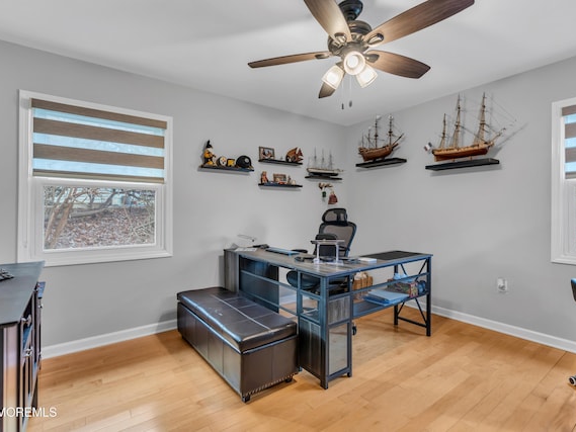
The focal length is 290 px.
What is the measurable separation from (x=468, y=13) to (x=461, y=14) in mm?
43

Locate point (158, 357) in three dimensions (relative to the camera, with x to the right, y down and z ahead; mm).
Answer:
(-1130, 1231, 2486)

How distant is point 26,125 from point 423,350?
3957 millimetres

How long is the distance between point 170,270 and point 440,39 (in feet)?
10.7

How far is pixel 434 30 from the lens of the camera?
224cm

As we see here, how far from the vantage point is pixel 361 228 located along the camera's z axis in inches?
179

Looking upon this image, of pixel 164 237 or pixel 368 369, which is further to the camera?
pixel 164 237

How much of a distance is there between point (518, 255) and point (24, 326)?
3952 mm

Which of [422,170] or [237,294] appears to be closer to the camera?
[237,294]

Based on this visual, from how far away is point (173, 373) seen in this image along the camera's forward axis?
224cm

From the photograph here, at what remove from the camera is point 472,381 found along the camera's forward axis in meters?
2.20

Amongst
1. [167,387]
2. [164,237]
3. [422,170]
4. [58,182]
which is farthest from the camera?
[422,170]

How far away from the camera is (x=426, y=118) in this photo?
12.2 ft

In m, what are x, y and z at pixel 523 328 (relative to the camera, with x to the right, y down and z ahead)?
(2.35, 1.12, 2.97)

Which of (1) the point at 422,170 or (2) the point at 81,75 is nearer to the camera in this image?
(2) the point at 81,75

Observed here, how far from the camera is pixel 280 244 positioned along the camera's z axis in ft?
13.0

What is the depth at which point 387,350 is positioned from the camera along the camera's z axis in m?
2.68

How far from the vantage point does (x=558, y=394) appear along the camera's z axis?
206 centimetres

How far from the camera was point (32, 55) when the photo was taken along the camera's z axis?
2.38m

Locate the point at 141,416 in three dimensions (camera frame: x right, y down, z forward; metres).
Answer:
(-0.91, 1.24, 1.77)

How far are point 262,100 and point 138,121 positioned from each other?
4.90 ft

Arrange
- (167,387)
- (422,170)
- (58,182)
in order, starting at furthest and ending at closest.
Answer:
(422,170)
(58,182)
(167,387)

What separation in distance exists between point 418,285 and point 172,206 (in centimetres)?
269
